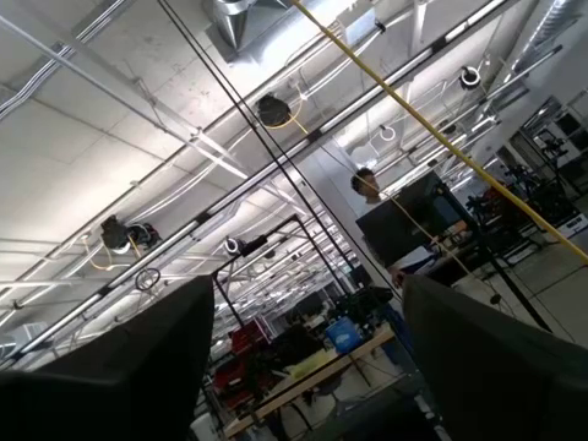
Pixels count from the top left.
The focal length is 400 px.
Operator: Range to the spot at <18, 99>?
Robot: 2.10 m.
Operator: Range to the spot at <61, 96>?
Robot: 2.33 m.
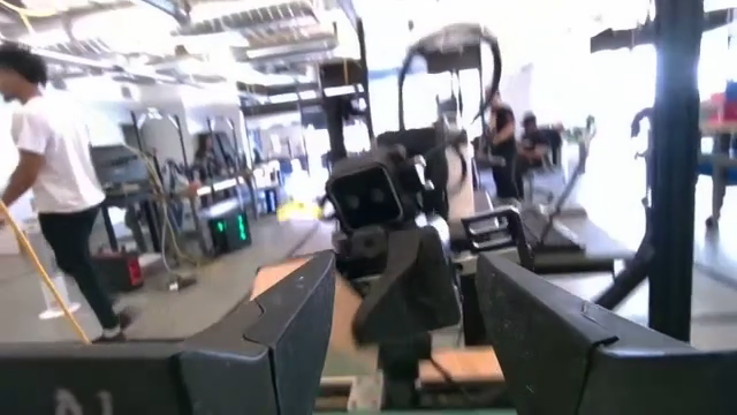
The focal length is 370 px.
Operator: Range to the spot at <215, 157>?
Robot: 4.59 m.
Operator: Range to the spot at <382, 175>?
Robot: 0.24 m.
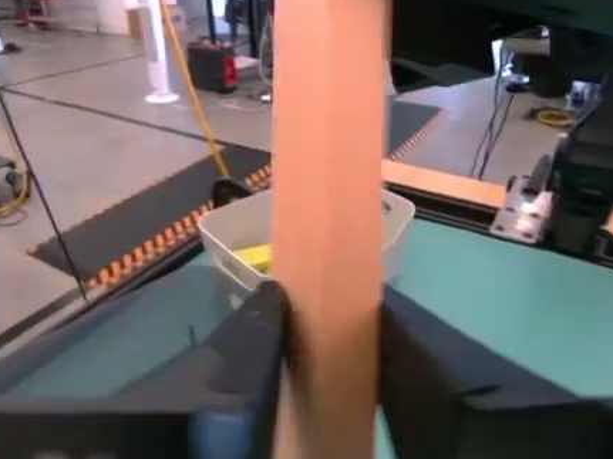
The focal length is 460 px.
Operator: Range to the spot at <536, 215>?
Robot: 0.57 m.
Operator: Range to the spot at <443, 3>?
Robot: 0.14 m.
